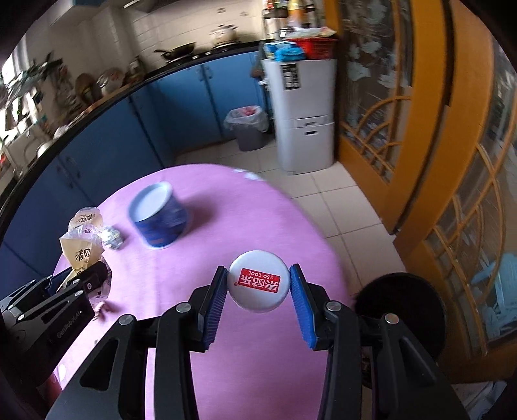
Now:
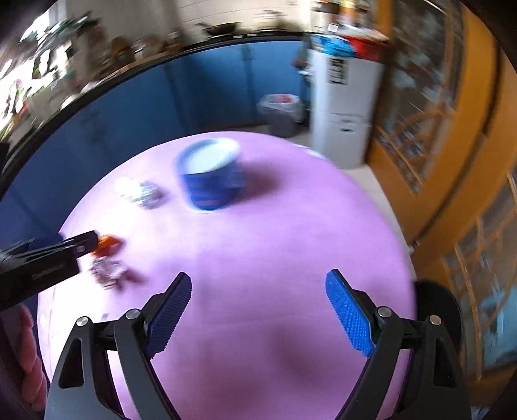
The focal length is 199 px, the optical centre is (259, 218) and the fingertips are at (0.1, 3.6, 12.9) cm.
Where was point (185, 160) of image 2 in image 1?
[134, 208]
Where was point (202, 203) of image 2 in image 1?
[154, 241]
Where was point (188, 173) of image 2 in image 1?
[137, 221]
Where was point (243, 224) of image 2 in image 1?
[187, 256]
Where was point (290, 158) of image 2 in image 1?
[228, 186]
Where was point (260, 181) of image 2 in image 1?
[200, 214]
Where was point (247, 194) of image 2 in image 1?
[189, 228]
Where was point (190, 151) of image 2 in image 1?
[138, 199]
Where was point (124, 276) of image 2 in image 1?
[103, 308]
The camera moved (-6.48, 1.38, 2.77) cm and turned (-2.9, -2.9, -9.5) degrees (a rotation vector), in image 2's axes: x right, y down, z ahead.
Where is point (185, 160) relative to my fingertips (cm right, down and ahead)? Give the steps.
Same point in image 1: (134, 208)
Lens distortion: too large to triangulate
Estimated depth ≈ 20.8 cm
Right of the camera ≈ -8.4 cm
Down from the camera ≈ -6.7 cm
From the fingertips = (right, down, depth) - fingertips = (-8.4, -6.7, 20.8) - (0.1, 3.6, 12.9) = (-8.5, -10.3, 7.9) cm
If I closed now, would that point be between the fingertips? no
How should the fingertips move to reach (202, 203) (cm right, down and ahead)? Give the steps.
Same point in image 1: (154, 241)
Lens distortion: too large to triangulate
Estimated depth ≈ 20.8 cm
Right of the camera ≈ -6.1 cm
Down from the camera ≈ -1.7 cm
From the fingertips = (right, down, depth) - fingertips = (-6.1, -1.7, 20.8) - (0.1, 3.6, 12.9) = (-6.2, -5.3, 7.9) cm
If I closed now, would that point be between the fingertips? no
